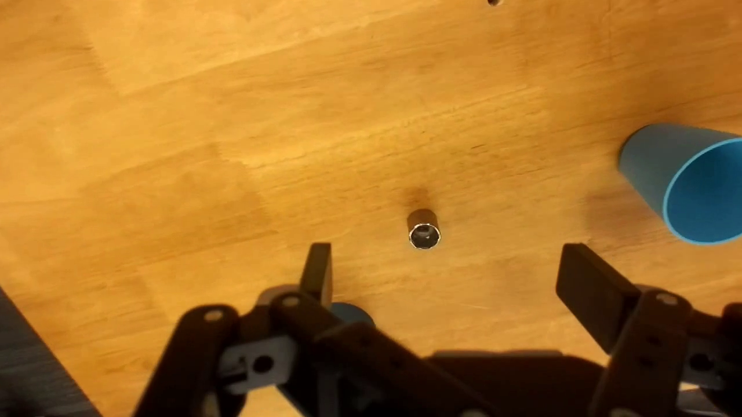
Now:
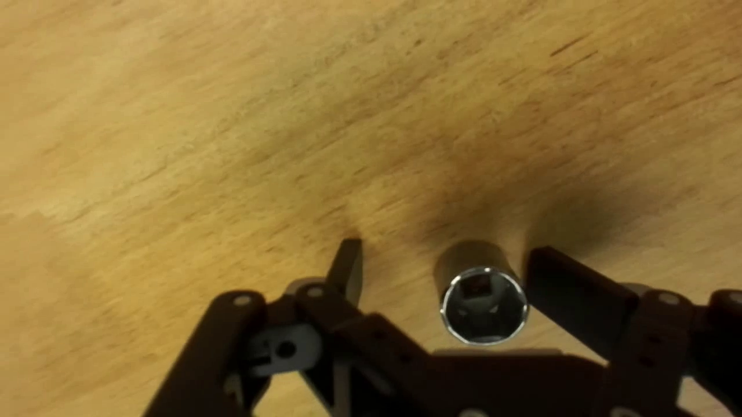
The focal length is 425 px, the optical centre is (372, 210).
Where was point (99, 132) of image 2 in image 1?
[279, 135]
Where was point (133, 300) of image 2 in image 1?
[274, 206]
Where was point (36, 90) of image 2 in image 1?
[254, 111]
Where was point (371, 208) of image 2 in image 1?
[388, 189]
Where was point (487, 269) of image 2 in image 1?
[428, 223]
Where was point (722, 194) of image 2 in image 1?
[520, 209]
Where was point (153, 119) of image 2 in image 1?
[305, 135]
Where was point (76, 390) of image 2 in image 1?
[234, 240]
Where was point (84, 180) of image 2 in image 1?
[266, 152]
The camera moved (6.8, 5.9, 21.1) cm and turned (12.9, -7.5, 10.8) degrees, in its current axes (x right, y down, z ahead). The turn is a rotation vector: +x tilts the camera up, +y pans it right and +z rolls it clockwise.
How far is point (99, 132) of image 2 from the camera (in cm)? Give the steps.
In image 1: (279, 135)
Lens distortion: small
With the camera's turn undone = (279, 135) rotated by (-12.9, 7.5, -10.8) degrees = (333, 245)
Parallax in x = 333 - 99 = 234 px
Pixels from centre = 333 - 372 = -39 px
Depth = (focal length × move right - pixels from centre × move ahead) / parallax = (425 × 6.8 - (-39) × 21.1) / 234 = (2890 - (-822.9)) / 234 = 3712.9 / 234 = 15.9 cm
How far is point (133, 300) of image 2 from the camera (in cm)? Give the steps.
In image 1: (274, 206)
Lens distortion: small
With the camera's turn undone = (274, 206) rotated by (-12.9, 7.5, -10.8) degrees = (339, 315)
Parallax in x = 339 - 133 = 206 px
Pixels from centre = 339 - 372 = -33 px
Depth = (focal length × move right - pixels from centre × move ahead) / parallax = (425 × 6.8 - (-33) × 21.1) / 206 = (2890 - (-696.3)) / 206 = 3586.3 / 206 = 17.4 cm
